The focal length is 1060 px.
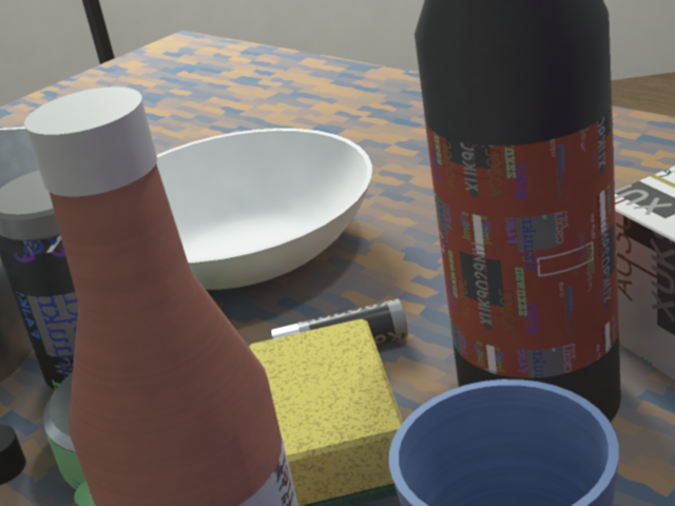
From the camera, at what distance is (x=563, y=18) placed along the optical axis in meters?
0.385

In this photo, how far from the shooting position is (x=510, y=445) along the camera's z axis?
37.0 cm

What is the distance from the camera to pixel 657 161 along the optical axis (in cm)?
69.9

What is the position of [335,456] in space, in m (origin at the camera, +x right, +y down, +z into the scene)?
(-0.001, 0.086, 0.447)

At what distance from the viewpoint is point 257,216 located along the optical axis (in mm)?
711

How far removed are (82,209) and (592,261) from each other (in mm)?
238

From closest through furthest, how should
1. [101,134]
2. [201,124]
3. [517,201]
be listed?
[101,134] → [517,201] → [201,124]

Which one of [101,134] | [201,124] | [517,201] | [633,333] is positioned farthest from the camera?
[201,124]

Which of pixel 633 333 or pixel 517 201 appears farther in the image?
pixel 633 333

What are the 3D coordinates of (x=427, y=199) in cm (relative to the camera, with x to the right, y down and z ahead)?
(6.0, -3.5, 70.3)

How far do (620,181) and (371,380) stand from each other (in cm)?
28.2

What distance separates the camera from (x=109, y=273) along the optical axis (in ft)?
0.904

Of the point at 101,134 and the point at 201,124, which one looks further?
the point at 201,124

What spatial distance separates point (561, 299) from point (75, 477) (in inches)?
9.23

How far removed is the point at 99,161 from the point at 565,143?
0.672ft

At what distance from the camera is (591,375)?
461 mm

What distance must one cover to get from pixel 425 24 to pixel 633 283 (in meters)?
0.176

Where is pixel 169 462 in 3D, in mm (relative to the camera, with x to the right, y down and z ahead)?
(-46, 57, 288)

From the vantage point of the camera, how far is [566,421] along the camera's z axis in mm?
354

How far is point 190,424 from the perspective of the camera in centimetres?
28.8

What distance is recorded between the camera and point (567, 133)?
402 mm

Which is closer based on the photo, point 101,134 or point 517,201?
point 101,134

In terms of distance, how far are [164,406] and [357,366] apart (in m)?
0.214
